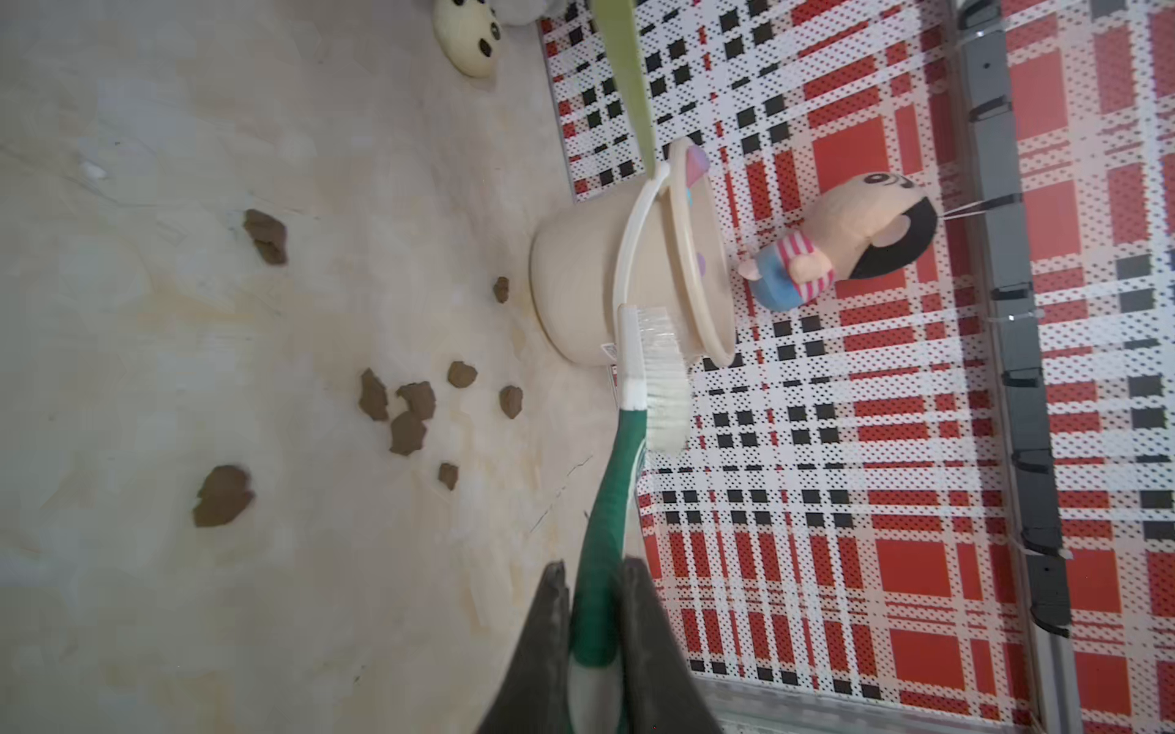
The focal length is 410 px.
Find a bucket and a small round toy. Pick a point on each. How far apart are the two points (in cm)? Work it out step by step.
Bucket: at (679, 266), depth ≈ 33.9 cm
Small round toy: at (467, 29), depth ≈ 36.4 cm
Difference across the image ≈ 27.3 cm
Depth difference = 36.4 - 33.9 = 2.5 cm
Total distance = √(difference across the image² + depth difference²) = √(27.3² + 2.5²) = 27.4 cm
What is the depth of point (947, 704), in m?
0.521
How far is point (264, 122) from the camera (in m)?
0.233
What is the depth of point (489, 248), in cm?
39.6
